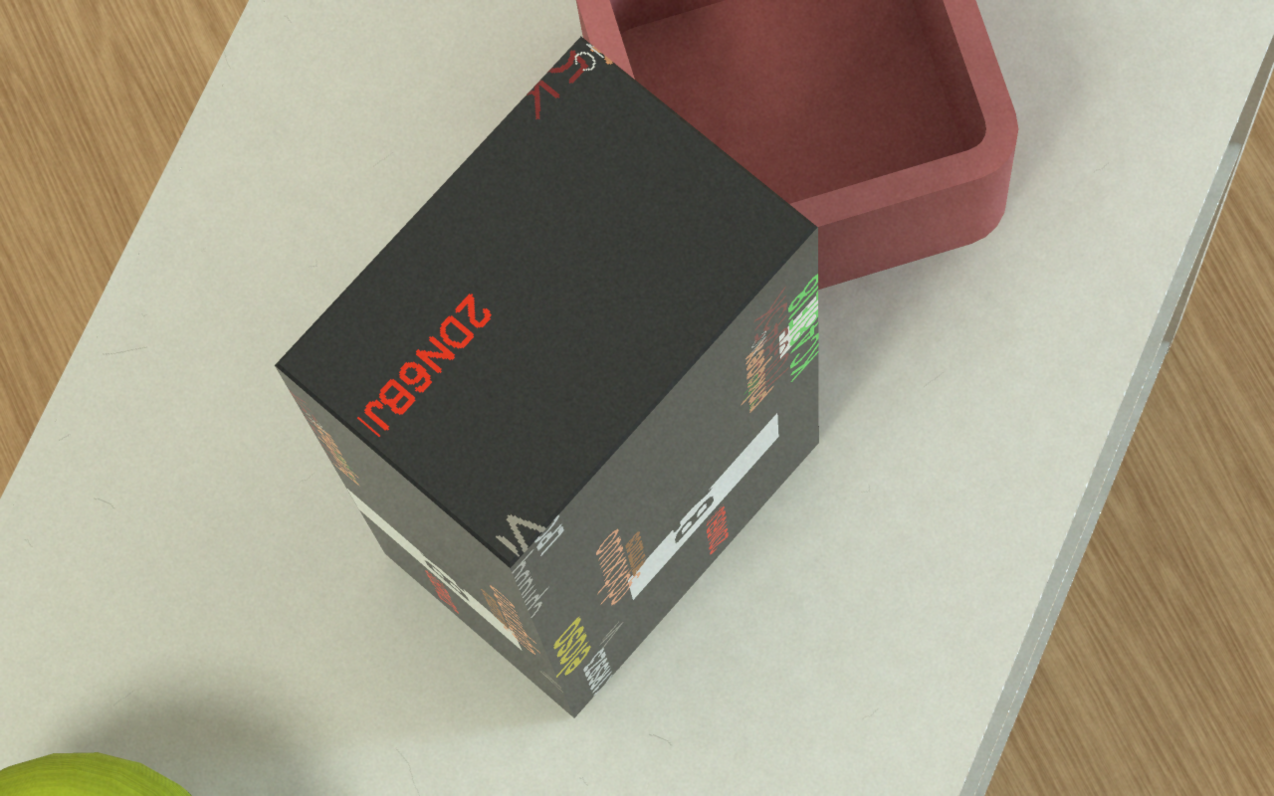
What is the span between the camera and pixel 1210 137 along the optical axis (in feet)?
2.751

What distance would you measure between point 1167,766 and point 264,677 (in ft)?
1.839

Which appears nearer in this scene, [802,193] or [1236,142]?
[802,193]

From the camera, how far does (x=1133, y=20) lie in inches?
33.41

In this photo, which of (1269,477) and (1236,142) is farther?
(1269,477)

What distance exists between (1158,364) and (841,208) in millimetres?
546

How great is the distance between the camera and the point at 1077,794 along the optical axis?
50.23 inches

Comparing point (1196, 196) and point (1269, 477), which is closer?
point (1196, 196)

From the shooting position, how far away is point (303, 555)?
0.822m

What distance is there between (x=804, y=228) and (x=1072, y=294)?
19.1 cm

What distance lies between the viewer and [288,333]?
32.99 inches

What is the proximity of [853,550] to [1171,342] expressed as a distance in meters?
0.537

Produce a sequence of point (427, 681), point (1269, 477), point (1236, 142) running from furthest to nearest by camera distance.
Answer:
point (1269, 477) → point (1236, 142) → point (427, 681)

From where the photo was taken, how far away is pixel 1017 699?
127.2 centimetres

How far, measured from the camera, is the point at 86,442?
0.833 m

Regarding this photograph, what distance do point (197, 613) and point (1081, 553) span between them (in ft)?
1.805

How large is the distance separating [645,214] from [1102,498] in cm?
66.5

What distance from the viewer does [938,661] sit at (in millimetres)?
805

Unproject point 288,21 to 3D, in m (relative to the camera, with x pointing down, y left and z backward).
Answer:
(-0.101, 0.094, -0.862)

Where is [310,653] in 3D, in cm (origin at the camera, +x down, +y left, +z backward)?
(6.5, 8.3, -81.5)

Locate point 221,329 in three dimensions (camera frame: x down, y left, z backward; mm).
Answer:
(-18, 109, -839)

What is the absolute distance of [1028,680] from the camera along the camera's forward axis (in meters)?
1.273

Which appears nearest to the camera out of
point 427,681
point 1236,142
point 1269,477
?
point 427,681
